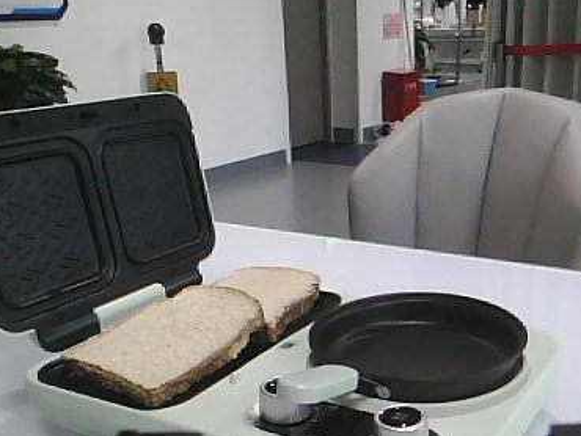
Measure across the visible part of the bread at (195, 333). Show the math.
True span ≈ 13.4 cm
Endpoints: (103, 384), (256, 300)
Span in pixels = √((256 − 103)² + (384 − 300)²) = 175 px
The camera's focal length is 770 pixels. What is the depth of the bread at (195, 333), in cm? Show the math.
Distance from the camera = focal length × true span / span in pixels = 770 × 13.4 / 175 = 59.0 cm
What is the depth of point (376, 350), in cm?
60.7
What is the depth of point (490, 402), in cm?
51.1
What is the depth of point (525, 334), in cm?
56.8
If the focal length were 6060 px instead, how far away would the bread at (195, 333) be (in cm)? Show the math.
Distance from the camera = focal length × true span / span in pixels = 6060 × 13.4 / 175 = 464.0 cm
